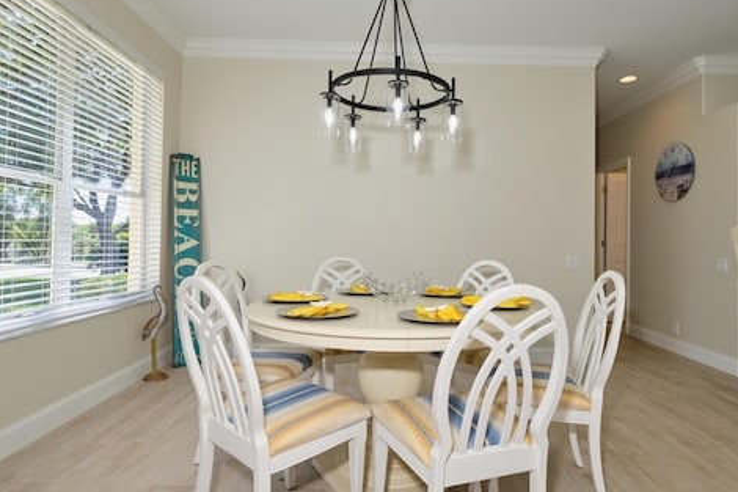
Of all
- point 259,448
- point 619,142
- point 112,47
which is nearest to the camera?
point 259,448

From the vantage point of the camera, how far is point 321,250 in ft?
12.6

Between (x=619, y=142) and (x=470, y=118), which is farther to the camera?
(x=619, y=142)

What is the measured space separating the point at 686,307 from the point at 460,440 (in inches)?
151

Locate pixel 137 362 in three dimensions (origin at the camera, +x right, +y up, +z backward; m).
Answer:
(-1.65, -0.83, -3.32)

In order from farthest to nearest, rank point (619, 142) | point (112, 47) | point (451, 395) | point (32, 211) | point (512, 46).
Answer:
point (619, 142) > point (512, 46) > point (112, 47) > point (32, 211) > point (451, 395)

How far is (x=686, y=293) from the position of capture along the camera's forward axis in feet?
13.1

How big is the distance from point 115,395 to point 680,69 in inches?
213

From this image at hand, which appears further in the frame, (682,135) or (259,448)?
(682,135)

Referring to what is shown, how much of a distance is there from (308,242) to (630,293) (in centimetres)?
375

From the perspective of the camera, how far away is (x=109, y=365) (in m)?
3.02

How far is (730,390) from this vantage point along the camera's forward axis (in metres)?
3.06

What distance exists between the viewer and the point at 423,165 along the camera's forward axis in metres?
3.80

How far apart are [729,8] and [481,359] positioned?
3076 mm

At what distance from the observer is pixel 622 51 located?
364cm

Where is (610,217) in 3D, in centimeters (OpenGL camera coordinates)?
(327, 38, -571)

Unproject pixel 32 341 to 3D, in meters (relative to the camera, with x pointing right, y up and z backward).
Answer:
(-1.70, -0.48, -2.38)

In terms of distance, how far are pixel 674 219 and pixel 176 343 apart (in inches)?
185

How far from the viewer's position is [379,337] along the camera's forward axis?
1.45 meters

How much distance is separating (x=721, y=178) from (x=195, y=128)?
14.9ft

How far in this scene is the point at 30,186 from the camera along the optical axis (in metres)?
2.37

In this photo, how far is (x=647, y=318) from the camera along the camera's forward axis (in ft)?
15.1

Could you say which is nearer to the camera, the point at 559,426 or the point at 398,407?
the point at 398,407
